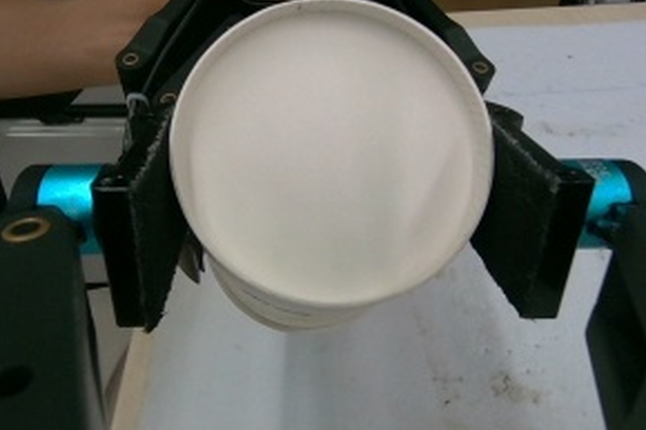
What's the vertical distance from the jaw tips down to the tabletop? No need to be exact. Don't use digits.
Six inches.

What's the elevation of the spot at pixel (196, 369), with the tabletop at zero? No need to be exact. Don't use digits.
Zero inches.

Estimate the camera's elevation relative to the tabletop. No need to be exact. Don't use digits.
Nine inches.

